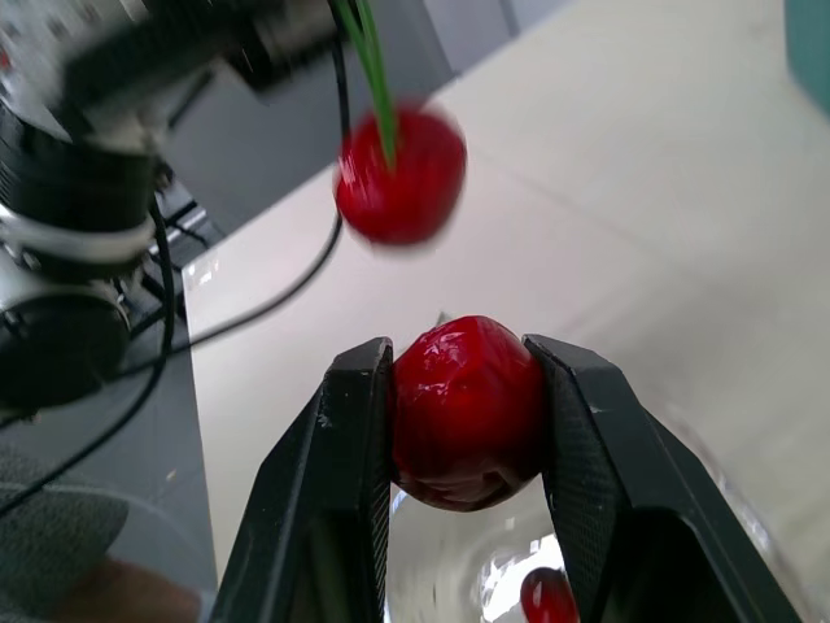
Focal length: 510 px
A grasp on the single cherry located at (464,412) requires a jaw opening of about 2.5 cm.
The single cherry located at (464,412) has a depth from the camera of 7.8 cm.
